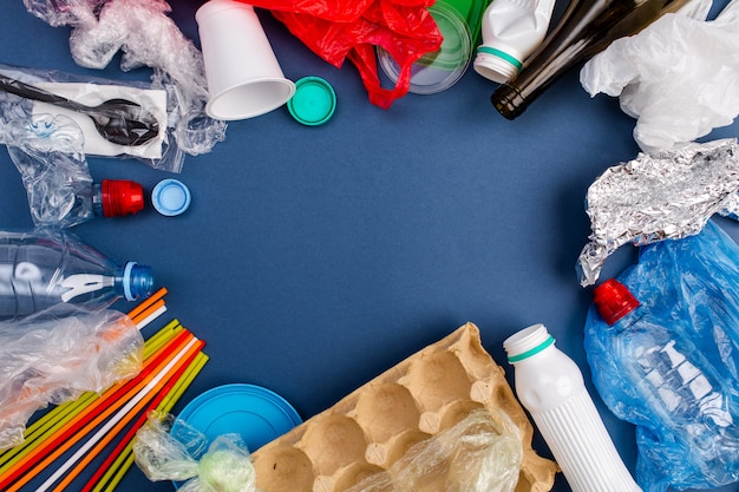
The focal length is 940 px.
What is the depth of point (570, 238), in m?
0.765
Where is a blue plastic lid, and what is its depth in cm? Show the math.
Position in the image: (240, 414)
Edge pixels: (181, 412), (300, 418)
Apparent size = √((300 - 181)² + (418 - 412)²) = 119 px
Actual size ≈ 9.4 cm
Distance = focal length · actual size / apparent size = 940 · 9.4 / 119 = 74.3 cm
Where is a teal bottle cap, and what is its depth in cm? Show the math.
Position in the image: (312, 102)
Edge pixels: (305, 124), (320, 78)
Apparent size = √((320 - 305)² + (124 - 78)²) = 48 px
Actual size ≈ 3.9 cm
Distance = focal length · actual size / apparent size = 940 · 3.9 / 48 = 76.4 cm
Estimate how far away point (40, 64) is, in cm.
74.9
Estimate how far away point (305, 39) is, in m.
0.744
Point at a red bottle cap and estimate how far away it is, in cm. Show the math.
Position in the image: (614, 300)
Edge pixels: (597, 286), (628, 313)
Apparent size = √((628 - 597)² + (313 - 286)²) = 41 px
Actual size ≈ 3.2 cm
Distance = focal length · actual size / apparent size = 940 · 3.2 / 41 = 73.4 cm
